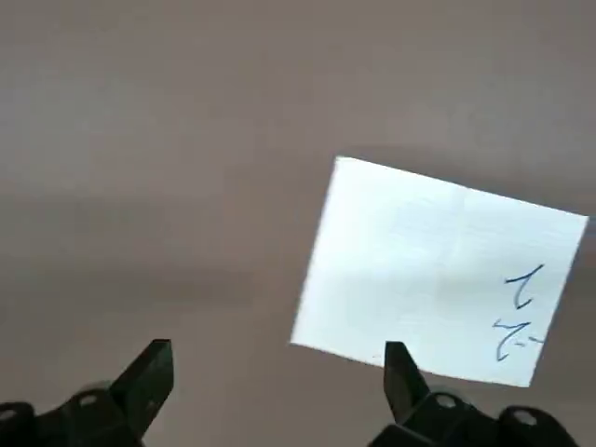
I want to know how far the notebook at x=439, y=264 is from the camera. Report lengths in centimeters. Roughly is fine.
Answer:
38 centimeters
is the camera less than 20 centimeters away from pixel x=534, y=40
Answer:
No
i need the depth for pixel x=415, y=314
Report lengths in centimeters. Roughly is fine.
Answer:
39 centimeters
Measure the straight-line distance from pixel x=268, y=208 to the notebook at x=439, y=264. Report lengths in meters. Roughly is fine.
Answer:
0.19 meters
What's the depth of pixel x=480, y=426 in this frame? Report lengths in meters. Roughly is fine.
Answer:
0.09 meters
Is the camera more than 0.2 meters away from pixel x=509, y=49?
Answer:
Yes
